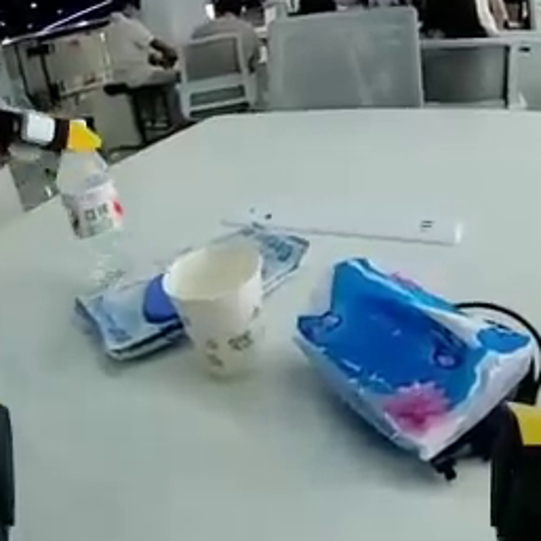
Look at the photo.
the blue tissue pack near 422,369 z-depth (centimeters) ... 23
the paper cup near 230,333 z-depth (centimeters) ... 31
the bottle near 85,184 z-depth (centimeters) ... 42
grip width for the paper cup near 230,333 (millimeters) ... 58
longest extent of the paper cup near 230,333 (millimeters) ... 102
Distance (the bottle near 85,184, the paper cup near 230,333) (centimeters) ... 22
